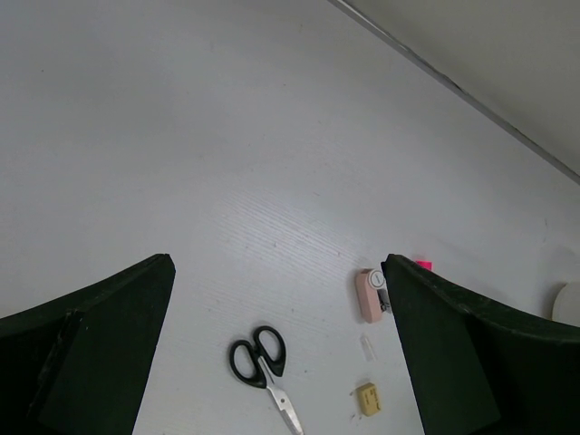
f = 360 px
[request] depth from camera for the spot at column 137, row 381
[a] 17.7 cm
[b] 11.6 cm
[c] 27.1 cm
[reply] [b]
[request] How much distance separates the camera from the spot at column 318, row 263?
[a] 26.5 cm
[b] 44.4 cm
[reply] [b]
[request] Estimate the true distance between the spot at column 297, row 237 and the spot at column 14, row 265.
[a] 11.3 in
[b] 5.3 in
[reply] [a]
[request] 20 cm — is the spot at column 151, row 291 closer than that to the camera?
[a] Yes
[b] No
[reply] [a]
